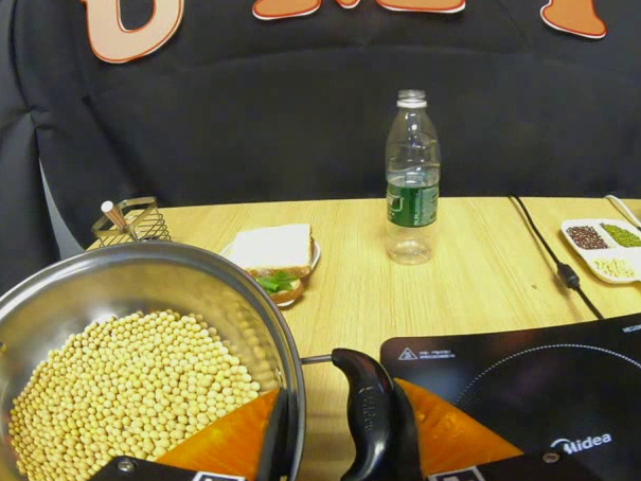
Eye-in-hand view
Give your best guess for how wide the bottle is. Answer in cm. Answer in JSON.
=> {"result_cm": 6.2}
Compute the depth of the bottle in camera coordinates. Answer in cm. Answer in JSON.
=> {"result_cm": 34.4}
